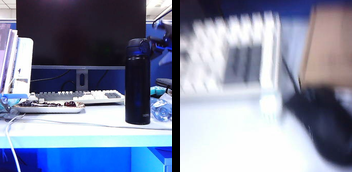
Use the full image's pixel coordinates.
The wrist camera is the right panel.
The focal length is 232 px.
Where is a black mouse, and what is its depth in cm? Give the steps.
Location: (331, 128)
Edge pixels: (312, 139), (350, 112)
Size in pixels = sqrt((350 - 312)^2 + (139 - 112)^2) = 47 px
True size: about 5.5 cm
Distance from the camera = focal length * true size / size in pixels = 232 * 5.5 / 47 = 27.1 cm
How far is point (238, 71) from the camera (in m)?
0.34
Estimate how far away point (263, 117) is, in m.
0.33
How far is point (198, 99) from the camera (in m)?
0.35
